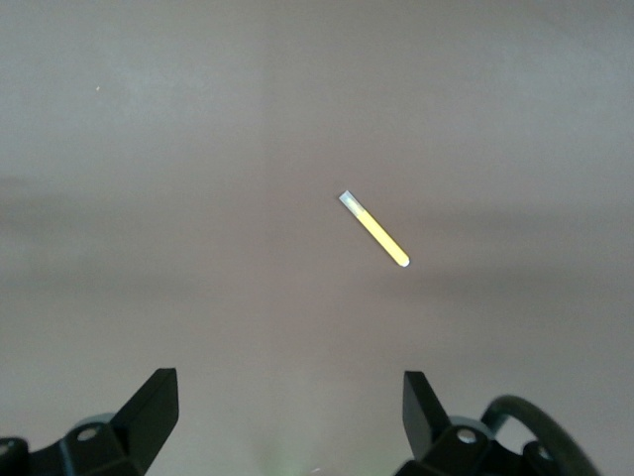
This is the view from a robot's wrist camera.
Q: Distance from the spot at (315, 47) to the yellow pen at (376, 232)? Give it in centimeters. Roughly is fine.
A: Close to 24 cm.
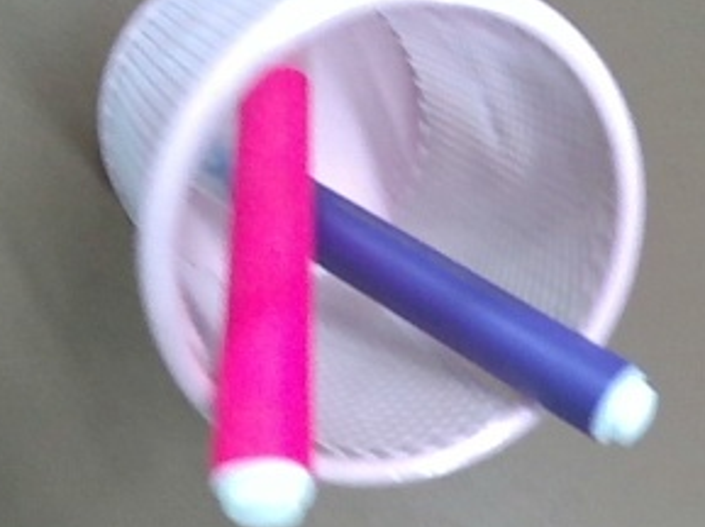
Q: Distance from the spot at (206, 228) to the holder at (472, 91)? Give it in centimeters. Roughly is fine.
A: Close to 7 cm.
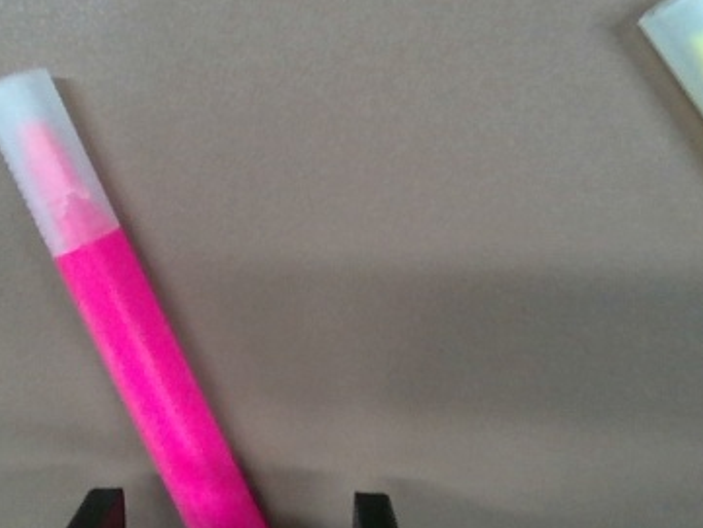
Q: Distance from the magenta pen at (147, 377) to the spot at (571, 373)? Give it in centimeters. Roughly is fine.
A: Close to 9 cm.
